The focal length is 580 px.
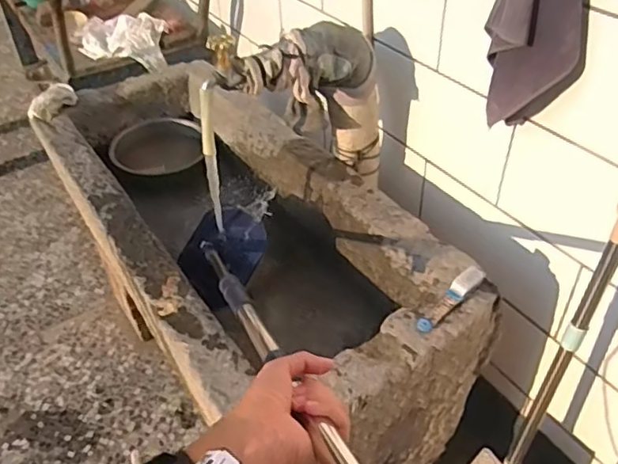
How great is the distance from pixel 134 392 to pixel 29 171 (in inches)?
55.28

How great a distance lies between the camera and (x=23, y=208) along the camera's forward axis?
2.516 metres

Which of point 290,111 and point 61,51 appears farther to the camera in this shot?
point 61,51

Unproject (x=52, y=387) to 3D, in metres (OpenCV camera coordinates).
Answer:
(-0.760, 0.461, 1.725)

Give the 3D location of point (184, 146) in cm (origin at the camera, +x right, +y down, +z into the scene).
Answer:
(-34.8, -24.1, 163.1)

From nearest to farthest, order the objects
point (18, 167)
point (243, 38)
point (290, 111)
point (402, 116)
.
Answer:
point (290, 111), point (402, 116), point (243, 38), point (18, 167)

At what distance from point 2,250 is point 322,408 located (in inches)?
84.44

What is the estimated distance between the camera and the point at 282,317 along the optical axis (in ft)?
3.832

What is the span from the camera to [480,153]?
1127 mm

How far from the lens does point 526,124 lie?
3.289ft

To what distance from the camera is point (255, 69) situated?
101.2 cm

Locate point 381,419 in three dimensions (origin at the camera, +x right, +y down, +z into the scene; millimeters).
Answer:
(110, 285, 886)

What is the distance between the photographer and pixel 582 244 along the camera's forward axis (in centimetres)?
100.3

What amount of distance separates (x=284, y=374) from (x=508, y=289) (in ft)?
2.858

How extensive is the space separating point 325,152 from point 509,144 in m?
0.415

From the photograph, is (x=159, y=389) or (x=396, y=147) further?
(x=159, y=389)

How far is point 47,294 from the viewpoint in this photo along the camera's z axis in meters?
2.026

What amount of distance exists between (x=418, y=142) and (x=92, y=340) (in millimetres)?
1221

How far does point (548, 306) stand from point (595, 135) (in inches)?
14.23

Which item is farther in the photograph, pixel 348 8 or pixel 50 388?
pixel 50 388

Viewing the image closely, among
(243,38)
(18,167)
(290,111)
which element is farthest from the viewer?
(18,167)

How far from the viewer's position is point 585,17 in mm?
806

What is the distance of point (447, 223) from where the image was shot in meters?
1.303
